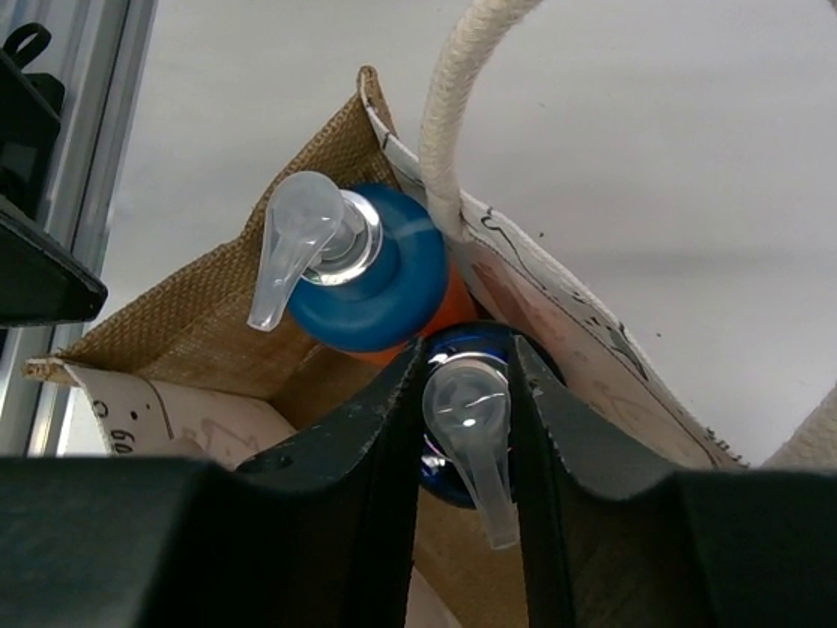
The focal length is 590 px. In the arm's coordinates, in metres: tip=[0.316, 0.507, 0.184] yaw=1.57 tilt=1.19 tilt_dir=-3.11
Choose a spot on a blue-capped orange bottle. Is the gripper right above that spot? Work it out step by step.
Blue-capped orange bottle: at (450, 347)
Going straight down, the gripper lands at: (466, 352)
Offset right in the picture ~ -0.003 m
Offset up in the picture ~ 0.000 m
Picture right, in the arm's axes = (cos(yaw), sin(yaw)) = (cos(1.57), sin(1.57)) = (0.001, 1.000)
Picture up, in the arm's axes = (-sin(yaw), cos(yaw)) = (-1.000, 0.001)
Move = offset right * picture right + offset up * picture up = -0.003 * (0.001, 1.000) + 0.000 * (-1.000, 0.001) = (0.000, -0.003) m
New position = tip + move = (0.316, 0.507) + (0.000, -0.003) = (0.316, 0.504) m
Distance to move = sqrt(0.000**2 + (-0.003)**2) = 0.003 m
Lined up (within 0.02 m)? 0.003 < 0.02, so yes
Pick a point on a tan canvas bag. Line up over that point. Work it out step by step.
Tan canvas bag: at (194, 313)
Going straight down, the gripper lands at: (466, 352)
Offset right in the picture ~ -0.090 m
Offset up in the picture ~ 0.018 m
Picture right, in the arm's axes = (cos(yaw), sin(yaw)) = (cos(1.57), sin(1.57)) = (0.001, 1.000)
Picture up, in the arm's axes = (-sin(yaw), cos(yaw)) = (-1.000, 0.001)
Move = offset right * picture right + offset up * picture up = -0.090 * (0.001, 1.000) + 0.018 * (-1.000, 0.001) = (-0.018, -0.090) m
New position = tip + move = (0.316, 0.507) + (-0.018, -0.090) = (0.298, 0.417) m
Distance to move = sqrt((-0.018)**2 + (-0.090)**2) = 0.092 m
Lined up before moving (within 0.02 m)? 0.092 >= 0.02, so no
